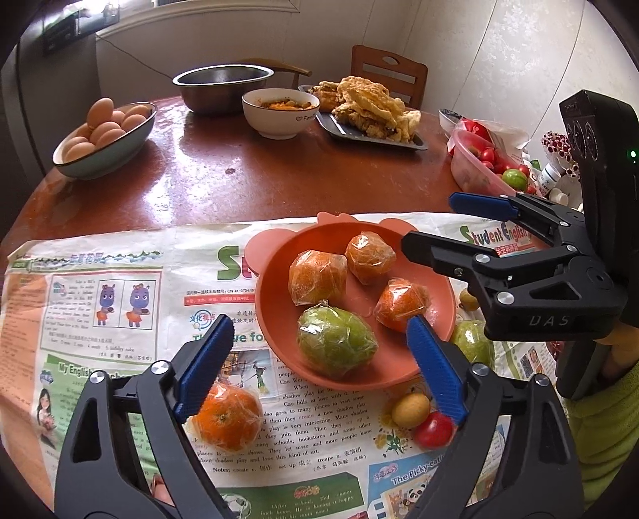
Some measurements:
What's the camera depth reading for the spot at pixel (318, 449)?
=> 12.4 centimeters
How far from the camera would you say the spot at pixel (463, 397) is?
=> 6.0 centimeters
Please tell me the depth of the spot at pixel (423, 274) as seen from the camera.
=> 20.5 centimeters
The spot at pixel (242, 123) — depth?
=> 35.1 centimeters
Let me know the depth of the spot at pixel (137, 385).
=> 5.7 centimeters
